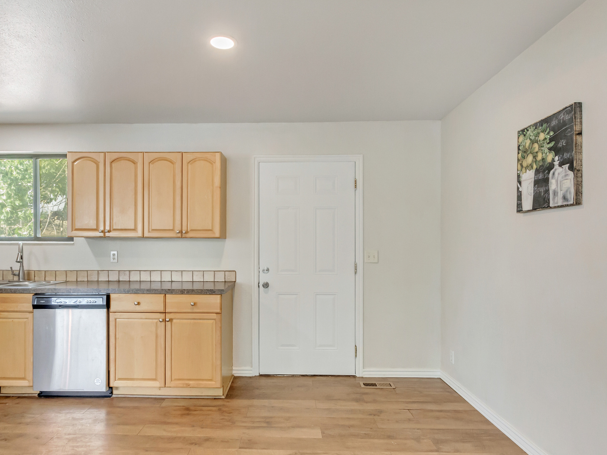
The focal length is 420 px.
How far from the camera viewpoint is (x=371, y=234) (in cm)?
406

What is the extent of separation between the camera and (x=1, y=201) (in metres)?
4.00

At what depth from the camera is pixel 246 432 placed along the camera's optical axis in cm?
272

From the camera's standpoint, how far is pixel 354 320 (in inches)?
158

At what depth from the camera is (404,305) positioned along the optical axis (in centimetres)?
405

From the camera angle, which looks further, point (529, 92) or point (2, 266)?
point (2, 266)

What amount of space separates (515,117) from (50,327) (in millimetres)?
3790

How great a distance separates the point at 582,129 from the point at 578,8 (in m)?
0.61

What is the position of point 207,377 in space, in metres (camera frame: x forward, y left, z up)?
(3.33, 0.80, -1.24)

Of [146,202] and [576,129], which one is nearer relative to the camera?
[576,129]

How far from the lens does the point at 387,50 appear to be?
264 cm

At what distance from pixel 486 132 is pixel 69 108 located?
11.1 ft

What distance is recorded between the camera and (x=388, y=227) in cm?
407

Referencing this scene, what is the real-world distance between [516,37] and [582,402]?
200 centimetres

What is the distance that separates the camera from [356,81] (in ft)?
10.2

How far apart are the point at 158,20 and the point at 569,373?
2821 millimetres

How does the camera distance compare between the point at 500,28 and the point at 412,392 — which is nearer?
the point at 500,28

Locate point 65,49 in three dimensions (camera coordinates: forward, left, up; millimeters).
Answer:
(2486, 1436, 1067)

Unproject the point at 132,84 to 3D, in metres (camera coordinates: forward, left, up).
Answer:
(3.05, 1.26, 1.04)

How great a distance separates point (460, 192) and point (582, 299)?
63.6 inches

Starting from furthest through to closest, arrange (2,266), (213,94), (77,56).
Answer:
(2,266) → (213,94) → (77,56)

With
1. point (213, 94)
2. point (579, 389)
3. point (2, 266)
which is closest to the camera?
point (579, 389)

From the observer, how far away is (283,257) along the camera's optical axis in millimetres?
4025
